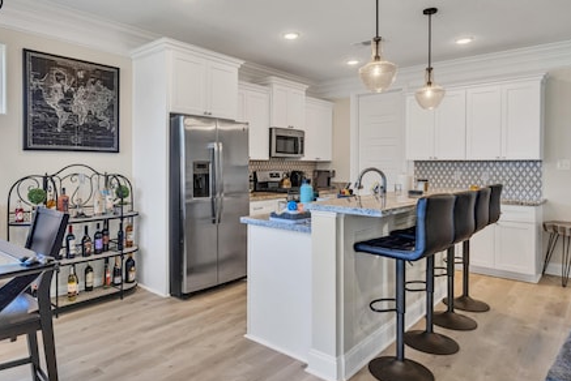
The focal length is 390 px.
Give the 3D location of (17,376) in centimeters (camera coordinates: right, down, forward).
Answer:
(-164, 113, 231)

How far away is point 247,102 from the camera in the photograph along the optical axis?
4.99m

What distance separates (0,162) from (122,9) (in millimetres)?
1753

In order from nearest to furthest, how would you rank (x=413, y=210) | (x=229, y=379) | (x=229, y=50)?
(x=229, y=379) → (x=413, y=210) → (x=229, y=50)

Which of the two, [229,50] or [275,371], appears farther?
[229,50]

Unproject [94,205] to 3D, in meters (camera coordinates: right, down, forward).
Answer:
(-1.86, 0.14, 3.64)

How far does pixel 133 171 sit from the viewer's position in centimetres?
411

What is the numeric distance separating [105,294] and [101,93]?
1.99 m

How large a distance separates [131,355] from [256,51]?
3.75 meters

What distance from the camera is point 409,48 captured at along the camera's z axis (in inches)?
194

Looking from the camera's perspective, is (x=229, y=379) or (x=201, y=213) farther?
(x=201, y=213)

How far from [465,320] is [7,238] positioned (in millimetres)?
3919

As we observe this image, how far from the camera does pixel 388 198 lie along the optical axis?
286 cm

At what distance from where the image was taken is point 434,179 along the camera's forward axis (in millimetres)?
5849

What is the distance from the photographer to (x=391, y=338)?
9.98ft

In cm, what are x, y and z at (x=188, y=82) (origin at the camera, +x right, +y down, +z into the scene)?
(-100, -110, 385)

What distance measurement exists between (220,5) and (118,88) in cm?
141

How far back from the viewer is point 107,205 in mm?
3765

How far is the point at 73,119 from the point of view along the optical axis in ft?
11.7

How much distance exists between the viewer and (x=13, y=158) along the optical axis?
10.6 feet

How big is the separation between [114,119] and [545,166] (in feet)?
16.6

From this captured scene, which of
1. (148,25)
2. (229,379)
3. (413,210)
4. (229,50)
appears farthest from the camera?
(229,50)

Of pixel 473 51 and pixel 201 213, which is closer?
pixel 201 213
